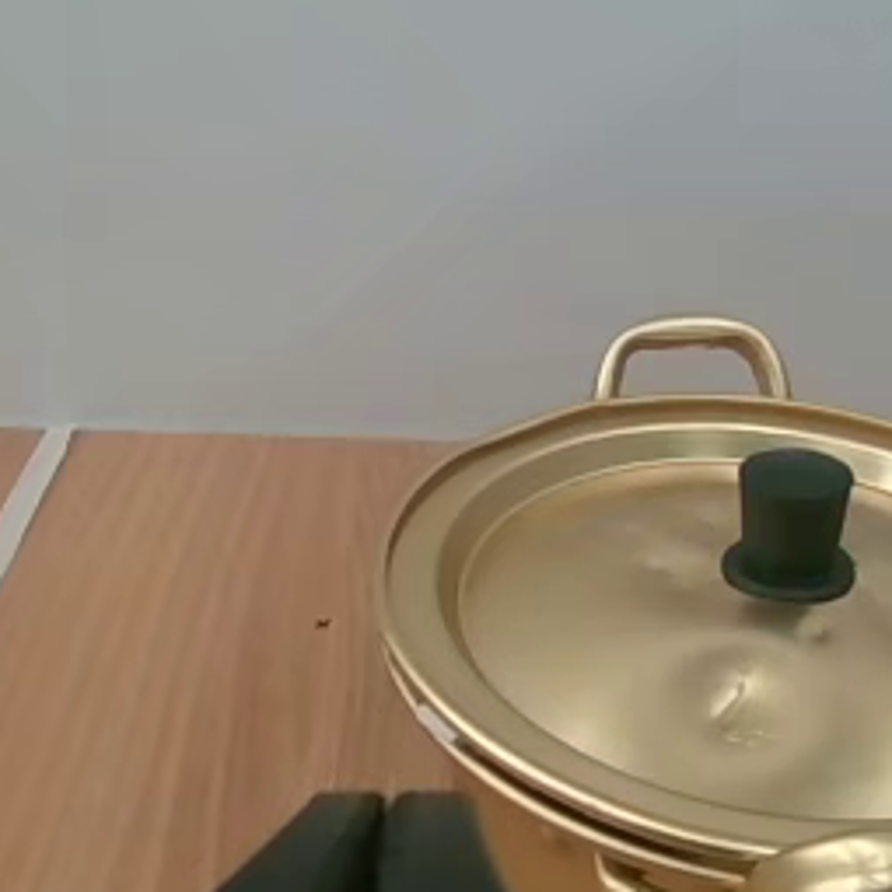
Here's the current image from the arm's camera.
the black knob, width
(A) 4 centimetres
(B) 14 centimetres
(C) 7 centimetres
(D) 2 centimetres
D
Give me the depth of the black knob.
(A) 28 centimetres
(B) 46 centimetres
A
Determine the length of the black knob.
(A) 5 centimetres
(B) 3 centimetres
B
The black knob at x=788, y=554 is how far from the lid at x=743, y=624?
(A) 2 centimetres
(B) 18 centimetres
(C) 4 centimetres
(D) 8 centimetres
A
